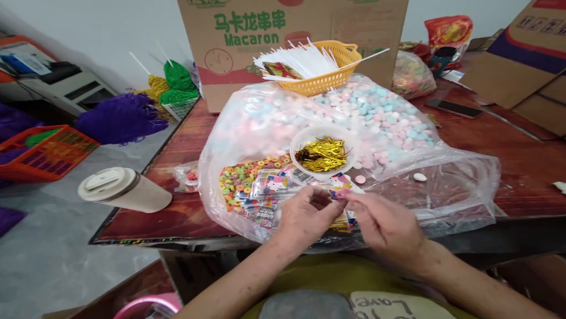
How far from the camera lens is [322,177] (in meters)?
0.401

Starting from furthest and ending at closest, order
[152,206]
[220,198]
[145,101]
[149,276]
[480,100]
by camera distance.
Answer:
[145,101], [149,276], [480,100], [152,206], [220,198]

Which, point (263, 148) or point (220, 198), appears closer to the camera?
point (220, 198)

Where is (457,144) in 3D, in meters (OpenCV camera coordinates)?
(0.506, -0.056, 0.465)

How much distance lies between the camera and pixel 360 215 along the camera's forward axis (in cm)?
19.0

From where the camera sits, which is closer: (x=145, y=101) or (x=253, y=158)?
(x=253, y=158)

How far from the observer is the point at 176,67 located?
62.27 inches

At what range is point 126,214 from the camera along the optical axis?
0.450 metres

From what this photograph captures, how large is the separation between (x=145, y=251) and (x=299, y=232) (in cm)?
126.7

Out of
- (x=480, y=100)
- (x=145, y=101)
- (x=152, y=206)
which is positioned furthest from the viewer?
(x=145, y=101)

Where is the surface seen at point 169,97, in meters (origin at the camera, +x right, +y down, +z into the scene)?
(-1.044, -0.760, 1.625)

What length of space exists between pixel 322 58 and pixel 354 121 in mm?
261

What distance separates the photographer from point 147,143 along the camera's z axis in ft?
5.418

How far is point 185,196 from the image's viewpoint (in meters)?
0.453

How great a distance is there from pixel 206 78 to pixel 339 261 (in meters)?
0.812

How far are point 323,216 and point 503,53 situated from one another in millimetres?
895

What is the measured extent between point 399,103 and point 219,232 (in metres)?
0.652

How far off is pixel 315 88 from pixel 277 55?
163mm

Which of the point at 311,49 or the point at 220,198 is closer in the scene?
the point at 220,198

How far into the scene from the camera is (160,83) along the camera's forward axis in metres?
1.661

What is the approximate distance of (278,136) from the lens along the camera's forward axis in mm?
457

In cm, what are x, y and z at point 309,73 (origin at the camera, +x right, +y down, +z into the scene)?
(7.2, -30.2, 44.1)

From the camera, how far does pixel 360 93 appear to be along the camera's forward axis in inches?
18.06
